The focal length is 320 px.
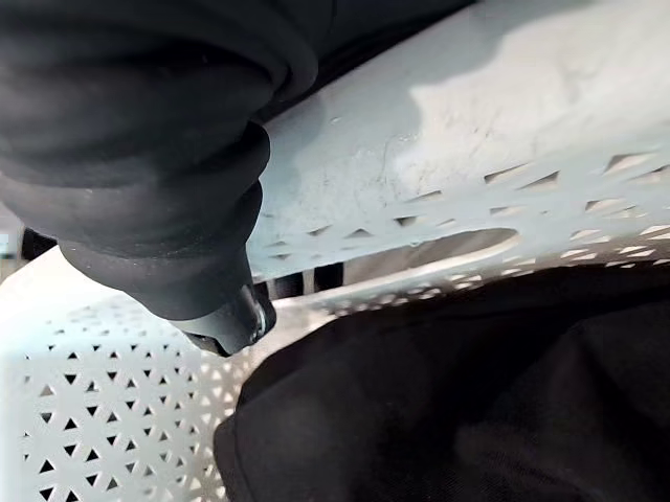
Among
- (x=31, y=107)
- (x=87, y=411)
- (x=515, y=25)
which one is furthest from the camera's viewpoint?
(x=87, y=411)

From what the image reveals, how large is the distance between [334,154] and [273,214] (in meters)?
0.023

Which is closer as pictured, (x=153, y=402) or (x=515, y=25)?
(x=515, y=25)

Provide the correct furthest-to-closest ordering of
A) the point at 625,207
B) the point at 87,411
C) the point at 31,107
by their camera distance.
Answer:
1. the point at 87,411
2. the point at 625,207
3. the point at 31,107

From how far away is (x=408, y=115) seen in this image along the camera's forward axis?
0.065 metres

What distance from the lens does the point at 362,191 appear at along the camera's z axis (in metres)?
0.075

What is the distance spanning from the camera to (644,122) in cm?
6.8

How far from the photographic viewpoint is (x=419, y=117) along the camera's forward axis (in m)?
0.065

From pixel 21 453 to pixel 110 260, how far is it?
16.6 centimetres

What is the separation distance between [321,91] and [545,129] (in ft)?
0.160

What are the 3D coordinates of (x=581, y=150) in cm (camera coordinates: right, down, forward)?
(5.9, -2.6, 7.3)

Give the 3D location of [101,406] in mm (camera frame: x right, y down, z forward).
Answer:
(-127, 81, 180)

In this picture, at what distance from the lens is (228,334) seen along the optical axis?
8.6cm

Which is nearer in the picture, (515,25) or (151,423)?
(515,25)

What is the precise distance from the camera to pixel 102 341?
17.8 cm

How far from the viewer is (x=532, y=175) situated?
74mm

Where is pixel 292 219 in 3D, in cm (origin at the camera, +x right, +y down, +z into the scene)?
(-0.9, -1.2, 8.3)

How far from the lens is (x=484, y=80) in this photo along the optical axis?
0.063 metres

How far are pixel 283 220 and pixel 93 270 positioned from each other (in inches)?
1.66

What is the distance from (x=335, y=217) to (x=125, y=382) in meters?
0.186

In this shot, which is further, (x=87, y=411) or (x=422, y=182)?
(x=87, y=411)

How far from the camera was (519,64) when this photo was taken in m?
0.062
